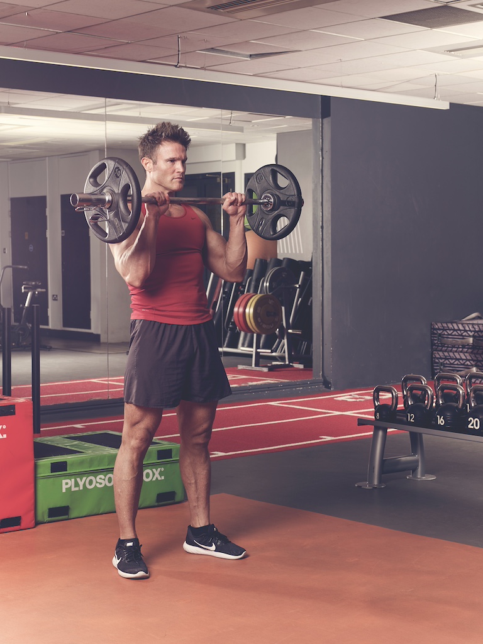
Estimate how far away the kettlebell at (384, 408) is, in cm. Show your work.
Edge pixels: (385, 385), (385, 421)
Actual span ≈ 17.6 cm
Span in pixels = 421 − 385 = 36 px
Focal length ≈ 930 px
Distance from the camera = focal length × actual span / span in pixels = 930 × 17.6 / 36 = 454.7 cm
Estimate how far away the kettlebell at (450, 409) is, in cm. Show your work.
Edge pixels: (453, 383), (449, 431)
Actual span ≈ 21.9 cm
Span in pixels = √((453 − 449)² + (431 − 383)²) = 48 px
Distance from the camera = focal length × actual span / span in pixels = 930 × 21.9 / 48 = 424.3 cm
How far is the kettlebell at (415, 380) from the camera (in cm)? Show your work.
Edge pixels: (425, 378), (403, 405)
Actual span ≈ 17.1 cm
Span in pixels = √((425 − 403)² + (405 − 378)²) = 35 px
Distance from the camera = focal length × actual span / span in pixels = 930 × 17.1 / 35 = 454.4 cm
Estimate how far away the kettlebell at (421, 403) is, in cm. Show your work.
Edge pixels: (421, 384), (420, 427)
Actual span ≈ 20.5 cm
Span in pixels = √((421 − 420)² + (427 − 384)²) = 43 px
Distance from the camera = focal length × actual span / span in pixels = 930 × 20.5 / 43 = 443.4 cm
